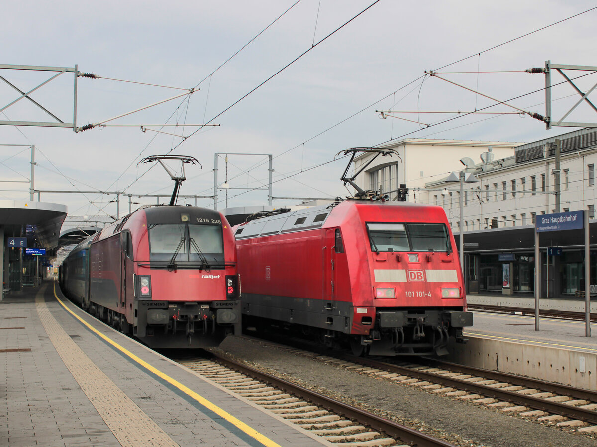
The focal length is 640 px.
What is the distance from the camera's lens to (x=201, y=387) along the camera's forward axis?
28.9 feet

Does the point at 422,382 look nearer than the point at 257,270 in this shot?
Yes

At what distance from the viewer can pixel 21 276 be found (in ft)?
171

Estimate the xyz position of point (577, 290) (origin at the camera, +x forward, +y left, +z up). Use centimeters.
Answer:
(3803, -1671, -400)

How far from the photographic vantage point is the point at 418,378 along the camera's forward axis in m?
11.8

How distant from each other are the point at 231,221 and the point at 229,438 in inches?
1322

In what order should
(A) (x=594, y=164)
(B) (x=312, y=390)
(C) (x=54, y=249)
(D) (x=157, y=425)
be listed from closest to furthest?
(D) (x=157, y=425) → (B) (x=312, y=390) → (A) (x=594, y=164) → (C) (x=54, y=249)

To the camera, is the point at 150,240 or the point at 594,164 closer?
the point at 150,240

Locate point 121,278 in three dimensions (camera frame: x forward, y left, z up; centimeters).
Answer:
(1511, 420, -131)

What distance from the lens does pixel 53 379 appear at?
9539 mm

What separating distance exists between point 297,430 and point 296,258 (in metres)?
9.33

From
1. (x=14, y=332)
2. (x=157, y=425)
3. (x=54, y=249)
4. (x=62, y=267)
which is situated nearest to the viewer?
(x=157, y=425)

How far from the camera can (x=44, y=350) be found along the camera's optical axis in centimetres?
1302

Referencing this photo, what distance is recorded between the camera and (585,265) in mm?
15344

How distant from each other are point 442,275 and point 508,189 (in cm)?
4225

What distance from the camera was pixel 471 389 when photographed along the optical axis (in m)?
10.4

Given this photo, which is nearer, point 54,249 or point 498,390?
point 498,390

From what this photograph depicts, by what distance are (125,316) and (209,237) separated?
2990mm

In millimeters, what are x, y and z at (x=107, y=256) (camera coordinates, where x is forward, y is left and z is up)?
(18109, 5436, -928)

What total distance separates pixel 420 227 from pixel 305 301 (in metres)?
3.46

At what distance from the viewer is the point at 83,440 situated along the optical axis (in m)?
6.08

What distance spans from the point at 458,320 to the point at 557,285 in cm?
2980

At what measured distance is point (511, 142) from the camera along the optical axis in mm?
79688
